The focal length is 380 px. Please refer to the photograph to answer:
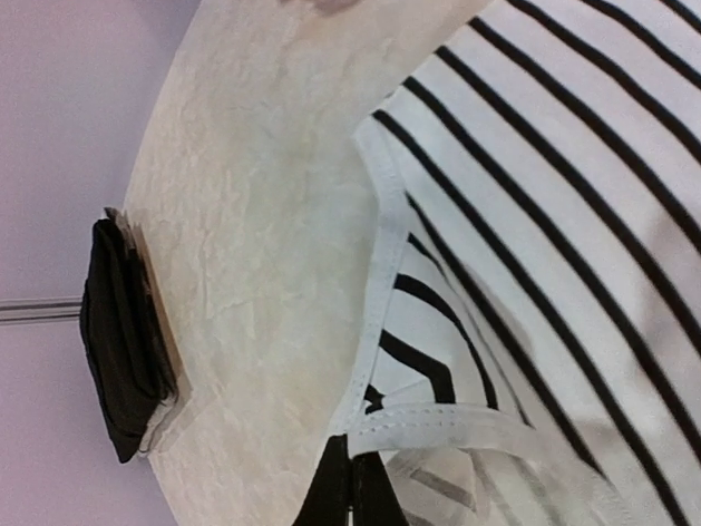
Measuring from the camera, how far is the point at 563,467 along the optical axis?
109 mm

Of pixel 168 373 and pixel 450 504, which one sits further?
pixel 168 373

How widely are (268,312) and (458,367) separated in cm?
12.3

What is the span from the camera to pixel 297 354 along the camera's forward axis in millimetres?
205

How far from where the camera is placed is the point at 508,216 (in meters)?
0.124

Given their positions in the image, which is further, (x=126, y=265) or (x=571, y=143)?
(x=126, y=265)

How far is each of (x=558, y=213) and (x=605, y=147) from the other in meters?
0.028

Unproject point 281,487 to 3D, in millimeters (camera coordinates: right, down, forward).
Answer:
(-47, 152, 224)

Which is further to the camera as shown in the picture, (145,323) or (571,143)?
(145,323)

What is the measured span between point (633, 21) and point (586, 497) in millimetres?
169

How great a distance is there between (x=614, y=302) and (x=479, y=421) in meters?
0.062

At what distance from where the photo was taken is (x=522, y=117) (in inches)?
4.68

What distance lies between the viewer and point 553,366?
4.48 inches

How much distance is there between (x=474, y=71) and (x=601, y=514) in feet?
0.576

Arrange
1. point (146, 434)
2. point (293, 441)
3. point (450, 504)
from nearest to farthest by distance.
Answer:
point (450, 504), point (293, 441), point (146, 434)

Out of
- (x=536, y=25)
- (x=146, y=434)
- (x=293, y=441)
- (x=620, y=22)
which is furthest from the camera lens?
(x=146, y=434)

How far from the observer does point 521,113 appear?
11.9cm

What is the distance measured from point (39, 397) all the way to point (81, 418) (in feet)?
0.259

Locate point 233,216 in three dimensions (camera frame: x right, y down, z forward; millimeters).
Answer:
(-79, -31, 246)

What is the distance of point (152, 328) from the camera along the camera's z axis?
1.124 ft

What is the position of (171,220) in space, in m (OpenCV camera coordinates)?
(-0.166, -0.039, 0.322)

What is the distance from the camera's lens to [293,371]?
8.17 inches

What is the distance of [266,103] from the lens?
0.721 feet
